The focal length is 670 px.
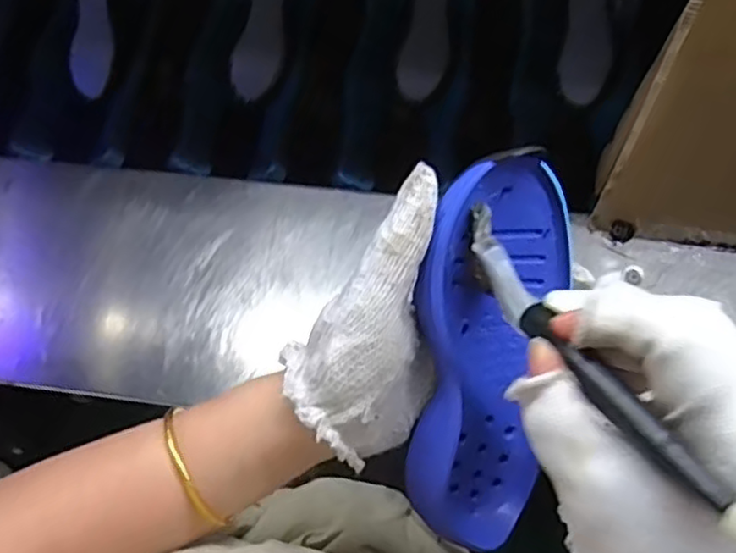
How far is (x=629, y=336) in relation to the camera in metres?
0.224

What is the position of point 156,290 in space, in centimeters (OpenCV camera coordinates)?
(-21.3, 1.4, 68.4)

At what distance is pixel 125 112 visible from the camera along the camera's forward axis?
815 millimetres

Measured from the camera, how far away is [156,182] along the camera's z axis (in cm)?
72.5

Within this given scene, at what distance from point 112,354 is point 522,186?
1.624 ft

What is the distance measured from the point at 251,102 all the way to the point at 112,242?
235mm

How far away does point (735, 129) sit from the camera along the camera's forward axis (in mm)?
571

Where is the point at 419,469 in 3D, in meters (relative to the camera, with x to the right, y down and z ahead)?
(0.025, 0.095, 0.331)

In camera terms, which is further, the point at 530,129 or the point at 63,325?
the point at 530,129

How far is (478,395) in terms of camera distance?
0.329 meters

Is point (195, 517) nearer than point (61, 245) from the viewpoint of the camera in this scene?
Yes

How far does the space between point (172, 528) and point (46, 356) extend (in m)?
0.433

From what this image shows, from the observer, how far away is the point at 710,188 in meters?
0.607

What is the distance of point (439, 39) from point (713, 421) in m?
0.671

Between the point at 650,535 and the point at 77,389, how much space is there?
0.574 m

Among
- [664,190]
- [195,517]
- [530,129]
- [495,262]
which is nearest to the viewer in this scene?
[495,262]

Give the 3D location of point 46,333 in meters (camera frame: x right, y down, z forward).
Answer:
(-0.322, 0.057, 0.683)

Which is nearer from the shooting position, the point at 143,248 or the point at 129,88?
the point at 143,248

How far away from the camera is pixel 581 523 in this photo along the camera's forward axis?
23.0 centimetres

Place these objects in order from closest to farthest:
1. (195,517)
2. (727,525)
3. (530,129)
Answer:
(727,525)
(195,517)
(530,129)

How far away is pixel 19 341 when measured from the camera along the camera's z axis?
0.679 m

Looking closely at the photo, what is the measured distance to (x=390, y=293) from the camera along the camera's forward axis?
0.946 feet

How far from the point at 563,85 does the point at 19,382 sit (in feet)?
2.174
